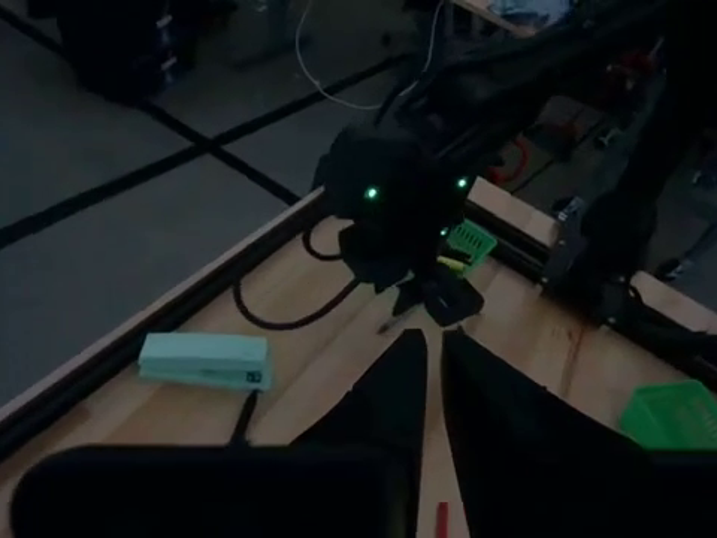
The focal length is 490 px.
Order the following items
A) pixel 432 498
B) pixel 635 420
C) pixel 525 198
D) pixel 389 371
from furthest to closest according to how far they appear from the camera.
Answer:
pixel 525 198 → pixel 635 420 → pixel 432 498 → pixel 389 371

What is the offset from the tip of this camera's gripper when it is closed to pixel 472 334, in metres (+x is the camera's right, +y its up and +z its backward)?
(0.127, -0.062, -0.493)

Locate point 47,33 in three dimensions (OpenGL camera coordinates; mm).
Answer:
(-1469, 1115, -2397)

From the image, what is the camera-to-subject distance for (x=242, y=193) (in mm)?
1976

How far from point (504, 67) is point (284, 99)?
235.4cm

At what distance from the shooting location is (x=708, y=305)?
211.6 cm

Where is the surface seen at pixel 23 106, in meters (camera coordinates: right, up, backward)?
(-1.316, 0.639, -1.998)

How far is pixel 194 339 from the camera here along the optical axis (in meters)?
0.456

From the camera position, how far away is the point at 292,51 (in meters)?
2.937

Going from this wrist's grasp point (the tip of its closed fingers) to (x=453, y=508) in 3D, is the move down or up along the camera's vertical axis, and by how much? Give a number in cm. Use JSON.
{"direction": "down", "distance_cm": 20.5}

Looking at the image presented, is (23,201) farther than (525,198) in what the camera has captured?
No

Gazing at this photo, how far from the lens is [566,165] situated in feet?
8.763

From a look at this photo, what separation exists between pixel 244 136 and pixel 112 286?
987 mm

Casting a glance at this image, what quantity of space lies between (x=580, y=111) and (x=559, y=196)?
0.864m

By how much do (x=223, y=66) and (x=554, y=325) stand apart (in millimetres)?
2472

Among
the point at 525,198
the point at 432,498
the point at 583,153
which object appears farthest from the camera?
the point at 583,153

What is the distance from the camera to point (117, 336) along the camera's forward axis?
474 mm

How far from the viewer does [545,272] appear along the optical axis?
69.1 centimetres

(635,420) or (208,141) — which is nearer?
(635,420)

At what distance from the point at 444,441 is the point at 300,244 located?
0.990ft

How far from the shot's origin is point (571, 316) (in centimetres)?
66.9

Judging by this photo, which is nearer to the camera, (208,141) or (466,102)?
(466,102)

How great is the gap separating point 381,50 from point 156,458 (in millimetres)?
3524

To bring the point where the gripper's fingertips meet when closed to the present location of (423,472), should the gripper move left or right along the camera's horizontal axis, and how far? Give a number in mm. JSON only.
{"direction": "right", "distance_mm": 45}

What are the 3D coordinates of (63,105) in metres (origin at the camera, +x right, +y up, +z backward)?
(-1.202, 0.669, -2.063)

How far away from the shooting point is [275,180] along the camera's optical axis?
2078mm

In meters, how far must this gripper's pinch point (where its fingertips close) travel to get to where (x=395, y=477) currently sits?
0.075
